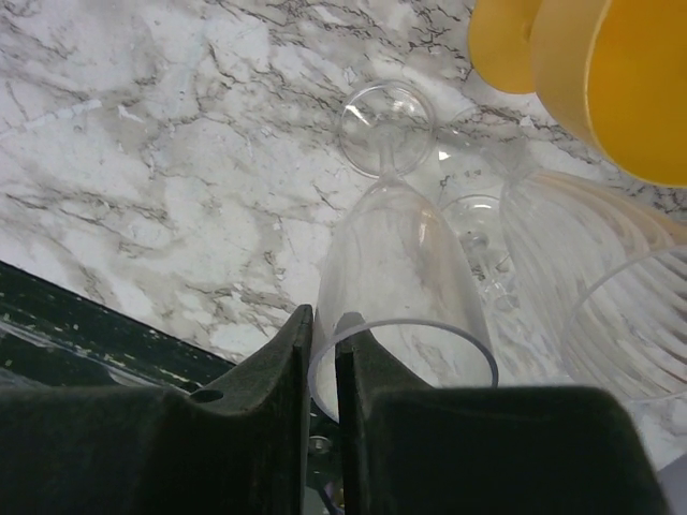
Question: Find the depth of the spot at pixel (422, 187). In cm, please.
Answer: Roughly 31.0 cm

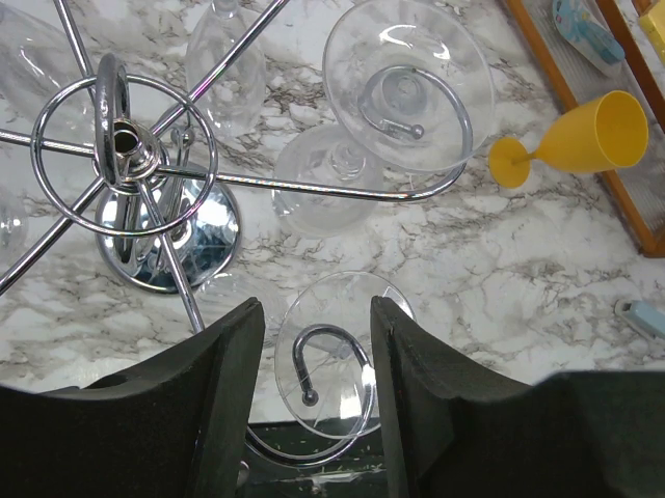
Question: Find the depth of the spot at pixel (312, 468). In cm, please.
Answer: Roughly 48.0 cm

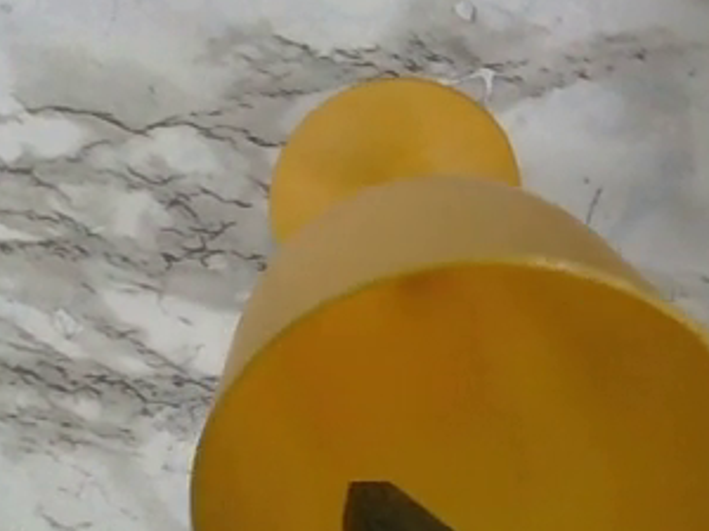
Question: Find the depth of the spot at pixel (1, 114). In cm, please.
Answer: Roughly 27.9 cm

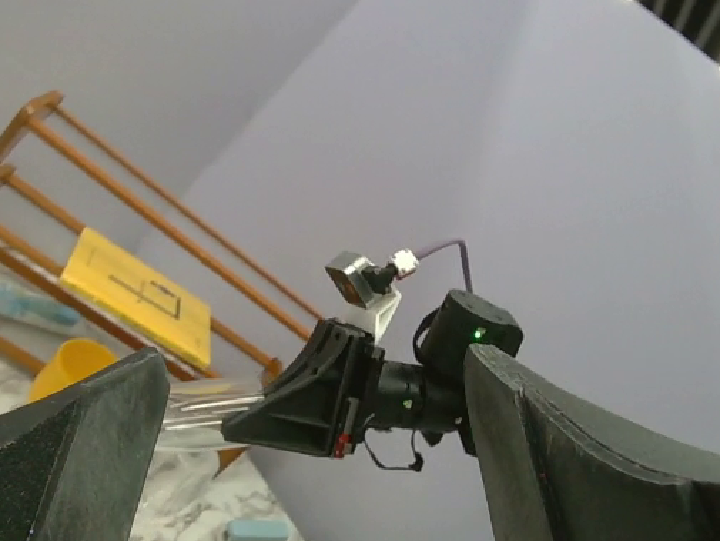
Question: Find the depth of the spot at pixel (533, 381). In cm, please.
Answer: Roughly 11.2 cm

